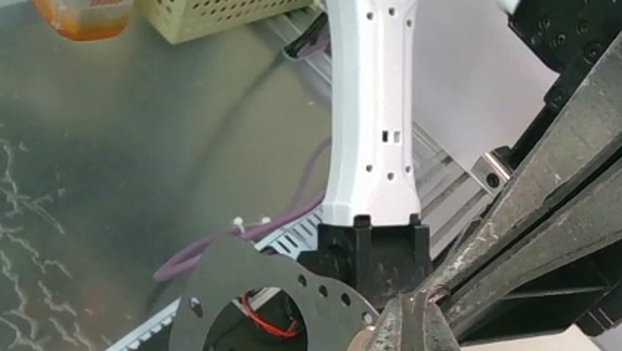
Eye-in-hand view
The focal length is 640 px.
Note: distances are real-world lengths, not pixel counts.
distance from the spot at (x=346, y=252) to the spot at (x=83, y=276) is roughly 21 cm
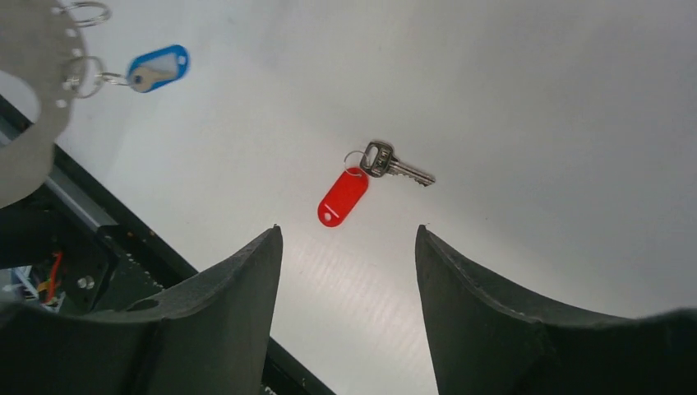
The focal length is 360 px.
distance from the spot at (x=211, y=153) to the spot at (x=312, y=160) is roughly 10 cm
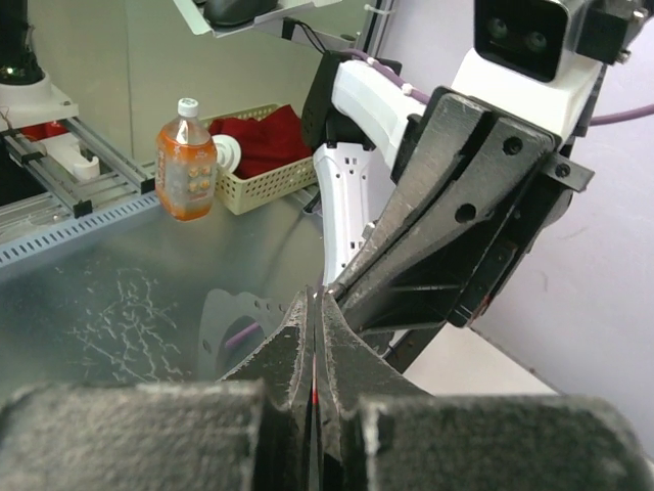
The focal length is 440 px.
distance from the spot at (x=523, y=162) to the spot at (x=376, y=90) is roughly 28 cm
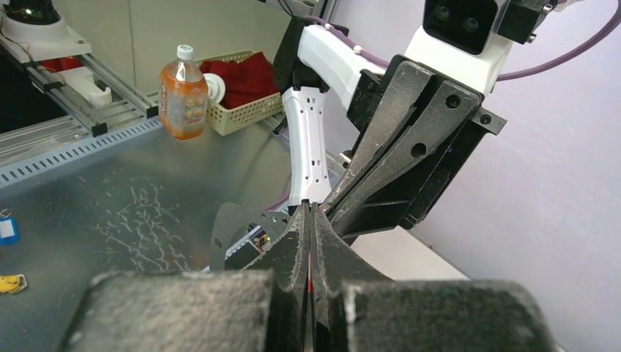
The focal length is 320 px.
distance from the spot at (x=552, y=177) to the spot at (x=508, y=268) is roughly 25 cm
